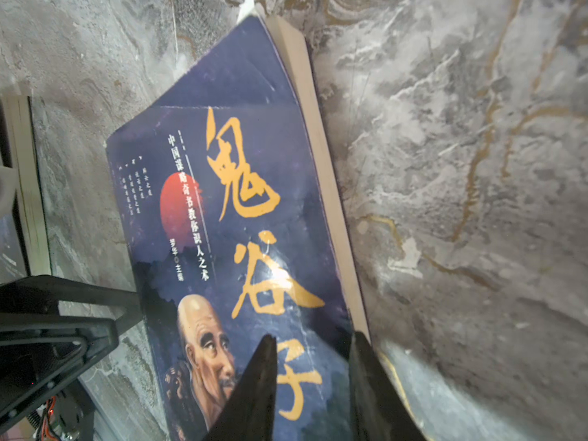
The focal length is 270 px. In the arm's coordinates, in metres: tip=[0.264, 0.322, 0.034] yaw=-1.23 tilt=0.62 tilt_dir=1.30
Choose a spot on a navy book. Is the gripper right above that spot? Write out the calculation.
Navy book: pixel (227, 193)
Going straight down, the gripper lands at: (328, 339)
Gap right in the image ≈ -0.047 m
Gap up in the image ≈ 0.049 m
Image right, in the arm's axes = (cos(yaw), sin(yaw)) = (cos(-1.23), sin(-1.23)) = (0.334, -0.942)
Image up, in the arm's axes = (-sin(yaw), cos(yaw)) = (0.942, 0.334)
Move = gap right · image right + gap up · image up = -0.047 · (0.334, -0.942) + 0.049 · (0.942, 0.334) = (0.030, 0.061) m
Goal = tip + move = (0.264, 0.322) + (0.030, 0.061) = (0.294, 0.383) m
Distance to move = √(0.030² + 0.061²) = 0.068 m
Lined up (within 0.02 m)? 0.068 ≥ 0.02, so no
